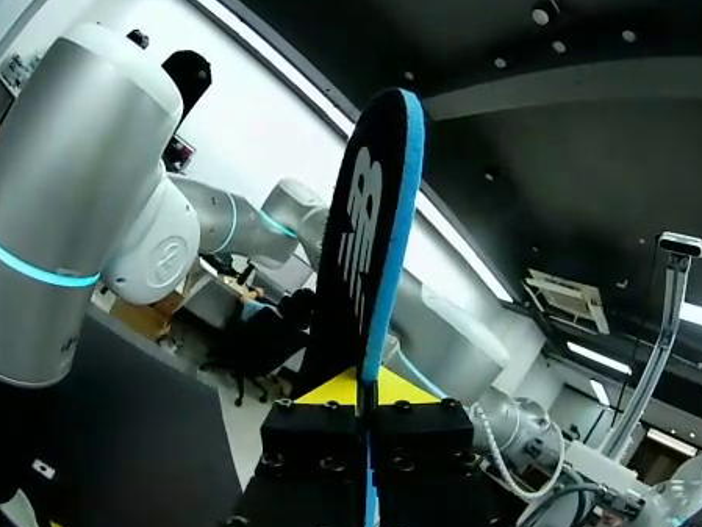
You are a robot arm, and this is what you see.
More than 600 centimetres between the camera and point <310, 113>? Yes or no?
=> no
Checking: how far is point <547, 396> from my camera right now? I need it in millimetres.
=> 5593 millimetres, roughly.
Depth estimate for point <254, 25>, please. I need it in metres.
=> Roughly 2.287 metres.
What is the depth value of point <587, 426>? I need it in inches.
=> Somewhere near 173.6 inches.
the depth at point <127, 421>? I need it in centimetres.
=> The camera is 50.3 centimetres from point <127, 421>.
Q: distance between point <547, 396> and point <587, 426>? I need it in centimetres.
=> Straight line: 124.1 centimetres.
